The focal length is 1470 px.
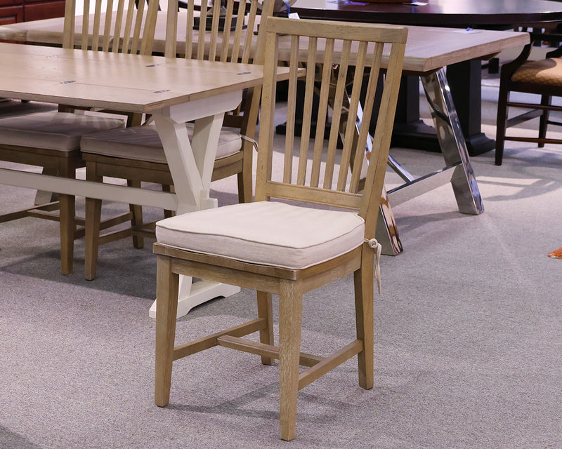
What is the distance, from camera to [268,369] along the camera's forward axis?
4.06 metres

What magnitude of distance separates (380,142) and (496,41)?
2.50 meters

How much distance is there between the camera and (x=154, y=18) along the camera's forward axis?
5924mm

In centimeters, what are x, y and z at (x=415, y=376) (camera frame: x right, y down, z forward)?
(36, 41, 399)

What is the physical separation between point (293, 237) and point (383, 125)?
1.43 feet

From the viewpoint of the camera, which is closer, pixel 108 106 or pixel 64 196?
pixel 108 106

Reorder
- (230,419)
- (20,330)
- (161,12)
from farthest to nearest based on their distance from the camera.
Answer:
(161,12), (20,330), (230,419)

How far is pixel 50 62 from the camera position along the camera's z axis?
5204 mm

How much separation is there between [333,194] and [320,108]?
0.74 feet

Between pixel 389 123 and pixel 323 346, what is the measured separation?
3.26 ft

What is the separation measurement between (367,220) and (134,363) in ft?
2.78

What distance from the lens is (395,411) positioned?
11.9ft

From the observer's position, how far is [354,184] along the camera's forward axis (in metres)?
3.67

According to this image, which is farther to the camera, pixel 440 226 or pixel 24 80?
pixel 440 226

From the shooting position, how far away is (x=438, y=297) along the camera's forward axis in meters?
4.99

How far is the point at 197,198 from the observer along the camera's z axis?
4.58 metres

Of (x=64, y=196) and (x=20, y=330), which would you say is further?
(x=64, y=196)

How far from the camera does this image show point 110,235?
18.2 ft

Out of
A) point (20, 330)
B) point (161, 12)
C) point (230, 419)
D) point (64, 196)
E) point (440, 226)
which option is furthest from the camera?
point (161, 12)

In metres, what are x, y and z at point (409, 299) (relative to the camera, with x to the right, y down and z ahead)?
(0.44, 0.25, 4.97)

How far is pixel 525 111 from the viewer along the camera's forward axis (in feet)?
36.7

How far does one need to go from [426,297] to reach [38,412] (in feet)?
5.87

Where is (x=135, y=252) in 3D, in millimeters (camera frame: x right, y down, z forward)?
(-570, 112, 5778)
